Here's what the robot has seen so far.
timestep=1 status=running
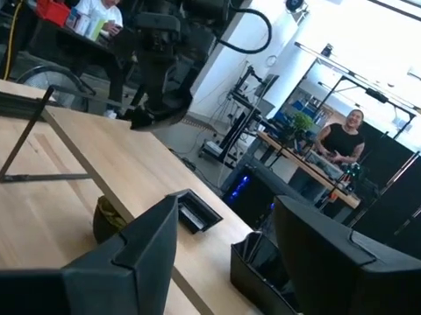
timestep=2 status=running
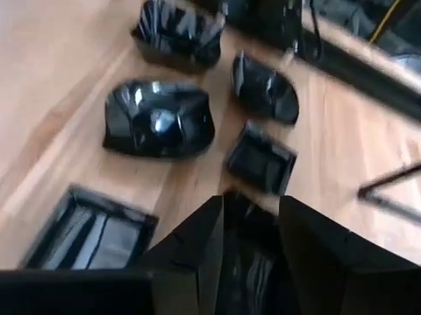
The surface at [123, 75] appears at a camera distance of 0.27 metres.
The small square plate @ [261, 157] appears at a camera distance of 0.27 metres.
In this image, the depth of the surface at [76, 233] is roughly 0.18 metres.
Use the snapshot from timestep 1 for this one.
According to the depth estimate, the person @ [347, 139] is 3.41 metres from the camera.
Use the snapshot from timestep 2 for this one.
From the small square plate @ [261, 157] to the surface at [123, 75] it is 0.15 metres.
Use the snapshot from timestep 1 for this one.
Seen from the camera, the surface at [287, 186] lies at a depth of 2.91 metres.
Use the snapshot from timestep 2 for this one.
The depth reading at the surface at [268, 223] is 0.21 metres.
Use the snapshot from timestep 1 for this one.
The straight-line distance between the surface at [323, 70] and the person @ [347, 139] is 1.59 metres.
